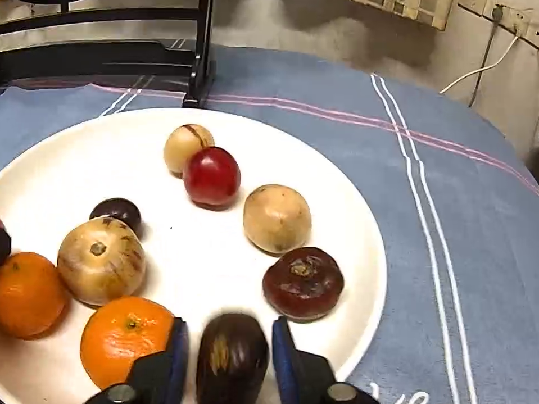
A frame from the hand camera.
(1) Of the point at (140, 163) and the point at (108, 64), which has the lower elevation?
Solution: point at (140, 163)
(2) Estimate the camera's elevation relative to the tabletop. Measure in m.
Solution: 0.159
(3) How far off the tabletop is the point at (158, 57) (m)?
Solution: 0.033
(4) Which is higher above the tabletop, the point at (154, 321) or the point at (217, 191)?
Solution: point at (154, 321)
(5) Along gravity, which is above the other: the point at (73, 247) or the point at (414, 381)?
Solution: point at (73, 247)
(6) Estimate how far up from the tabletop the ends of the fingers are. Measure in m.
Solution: 0.038
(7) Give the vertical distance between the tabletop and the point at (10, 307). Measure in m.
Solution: 0.032
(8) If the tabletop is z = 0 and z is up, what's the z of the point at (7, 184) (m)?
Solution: 0.025
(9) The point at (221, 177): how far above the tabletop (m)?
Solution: 0.023
